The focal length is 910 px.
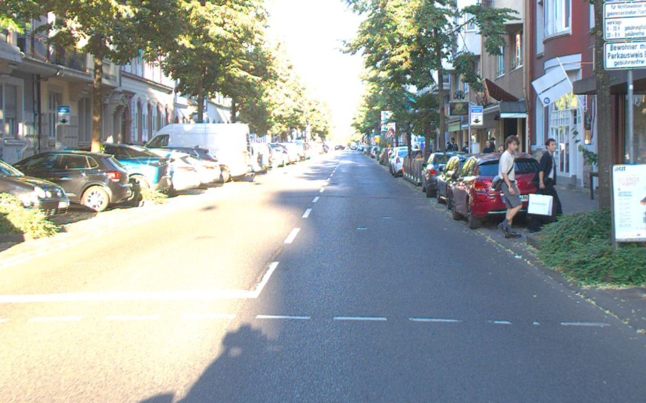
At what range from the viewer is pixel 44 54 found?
35.5 meters

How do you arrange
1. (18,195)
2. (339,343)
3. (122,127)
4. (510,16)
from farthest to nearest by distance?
(122,127) → (510,16) → (18,195) → (339,343)

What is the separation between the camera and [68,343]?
7.45 m

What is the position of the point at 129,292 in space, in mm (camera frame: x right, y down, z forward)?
(-2098, 939, 10060)

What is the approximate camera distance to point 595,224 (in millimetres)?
12635

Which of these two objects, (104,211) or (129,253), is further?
(104,211)

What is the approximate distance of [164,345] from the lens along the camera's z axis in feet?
23.9

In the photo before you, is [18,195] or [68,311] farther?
[18,195]

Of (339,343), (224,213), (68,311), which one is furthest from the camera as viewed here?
(224,213)

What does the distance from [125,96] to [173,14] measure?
836 inches

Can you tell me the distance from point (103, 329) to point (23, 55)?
83.9ft

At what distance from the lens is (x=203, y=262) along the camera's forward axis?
12.7 metres

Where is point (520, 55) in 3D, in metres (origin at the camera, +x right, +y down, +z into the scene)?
(8.98, -6.32, 40.70)

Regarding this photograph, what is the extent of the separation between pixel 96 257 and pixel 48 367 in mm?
7122

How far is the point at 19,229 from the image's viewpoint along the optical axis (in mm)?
16035

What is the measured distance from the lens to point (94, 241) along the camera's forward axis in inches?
638

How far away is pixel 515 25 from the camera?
39.5 m

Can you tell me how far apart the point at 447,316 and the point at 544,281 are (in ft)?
9.35

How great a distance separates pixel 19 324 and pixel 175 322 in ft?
4.55

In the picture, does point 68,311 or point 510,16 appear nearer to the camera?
point 68,311

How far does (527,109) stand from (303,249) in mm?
25650

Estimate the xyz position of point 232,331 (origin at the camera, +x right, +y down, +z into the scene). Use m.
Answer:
(-0.77, 1.06, 7.89)

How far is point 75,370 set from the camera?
21.5 feet
